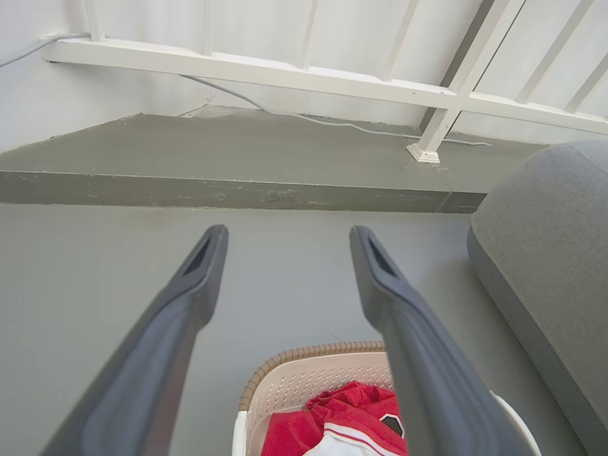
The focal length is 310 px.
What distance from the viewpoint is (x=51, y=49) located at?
450 mm

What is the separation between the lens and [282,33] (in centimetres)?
74.8

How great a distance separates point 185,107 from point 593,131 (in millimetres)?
1120

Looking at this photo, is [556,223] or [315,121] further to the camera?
[315,121]

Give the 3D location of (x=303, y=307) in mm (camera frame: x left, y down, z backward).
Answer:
(1, 131, -515)

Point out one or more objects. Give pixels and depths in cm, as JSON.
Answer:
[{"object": "raised step", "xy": [215, 190], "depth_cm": 58.7}]

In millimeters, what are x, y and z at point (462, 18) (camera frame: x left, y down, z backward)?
(-425, -563, -824)

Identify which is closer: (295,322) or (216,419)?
(216,419)

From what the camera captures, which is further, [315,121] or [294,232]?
[315,121]

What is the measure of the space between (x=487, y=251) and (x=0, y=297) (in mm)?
781

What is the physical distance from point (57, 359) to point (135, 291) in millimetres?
130

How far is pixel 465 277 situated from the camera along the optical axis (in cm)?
65.6

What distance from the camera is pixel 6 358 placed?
349mm

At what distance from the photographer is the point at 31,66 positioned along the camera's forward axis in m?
0.445

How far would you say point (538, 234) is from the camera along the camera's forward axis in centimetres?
47.9

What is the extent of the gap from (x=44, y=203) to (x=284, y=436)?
0.560 meters

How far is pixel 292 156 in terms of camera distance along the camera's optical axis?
0.693 m

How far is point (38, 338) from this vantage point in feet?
1.234
